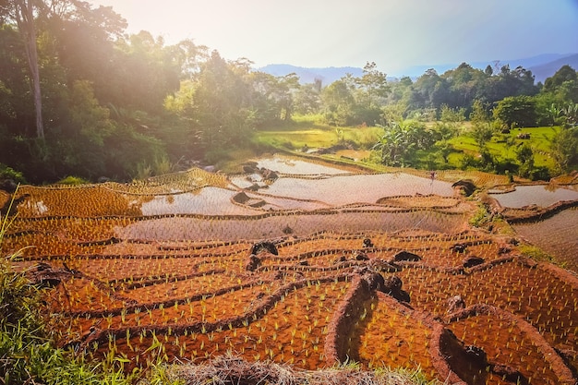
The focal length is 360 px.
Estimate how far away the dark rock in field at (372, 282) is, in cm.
485.2
